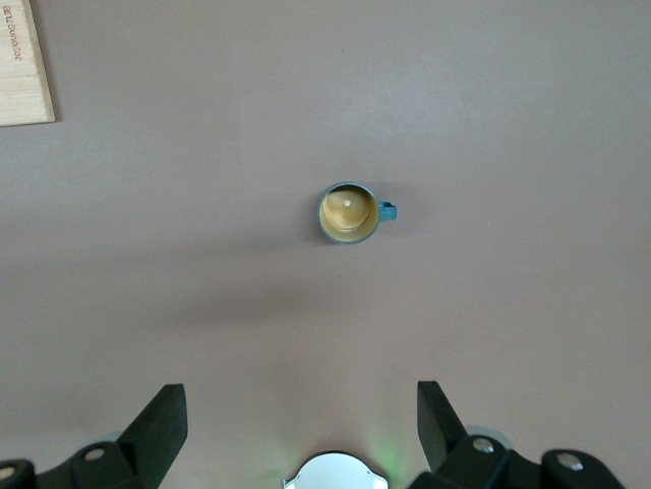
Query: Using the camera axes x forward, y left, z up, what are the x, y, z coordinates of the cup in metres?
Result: 0.603, -0.036, 0.050
